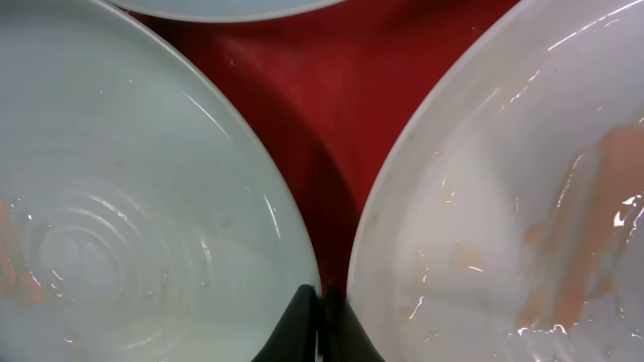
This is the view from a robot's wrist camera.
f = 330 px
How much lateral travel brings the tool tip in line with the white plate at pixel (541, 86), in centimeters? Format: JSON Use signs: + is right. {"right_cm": 5.8}
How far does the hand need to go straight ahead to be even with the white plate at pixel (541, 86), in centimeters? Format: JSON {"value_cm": 1.4}
